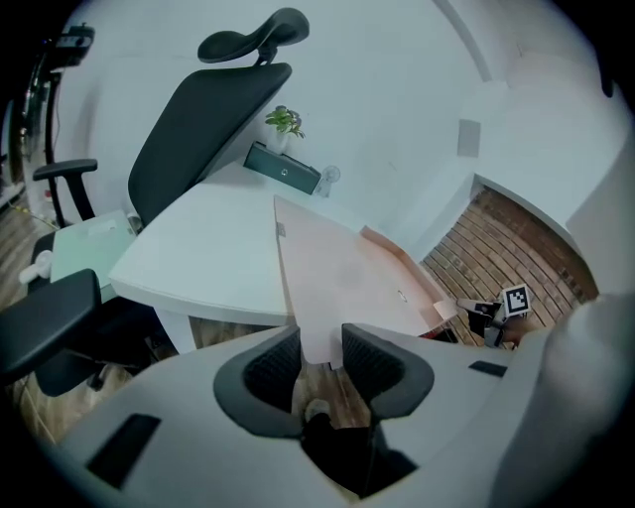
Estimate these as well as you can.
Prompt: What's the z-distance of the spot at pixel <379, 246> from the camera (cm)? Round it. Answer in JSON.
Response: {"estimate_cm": 46}

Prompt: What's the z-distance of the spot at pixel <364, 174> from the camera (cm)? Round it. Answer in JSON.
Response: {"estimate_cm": 64}

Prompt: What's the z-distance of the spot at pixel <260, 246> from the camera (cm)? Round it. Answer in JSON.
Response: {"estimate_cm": 18}

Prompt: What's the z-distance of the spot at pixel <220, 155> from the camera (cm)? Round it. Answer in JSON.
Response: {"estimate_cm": 19}

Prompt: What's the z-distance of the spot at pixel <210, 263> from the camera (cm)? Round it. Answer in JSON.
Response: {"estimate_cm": 12}

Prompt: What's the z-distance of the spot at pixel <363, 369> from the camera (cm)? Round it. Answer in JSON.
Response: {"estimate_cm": 8}

